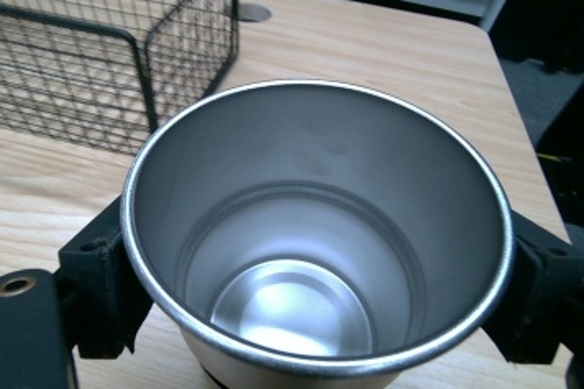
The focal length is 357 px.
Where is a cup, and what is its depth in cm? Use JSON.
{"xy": [317, 233], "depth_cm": 12.3}
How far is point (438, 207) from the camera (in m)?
0.089
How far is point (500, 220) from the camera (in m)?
0.070
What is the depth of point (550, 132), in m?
1.082
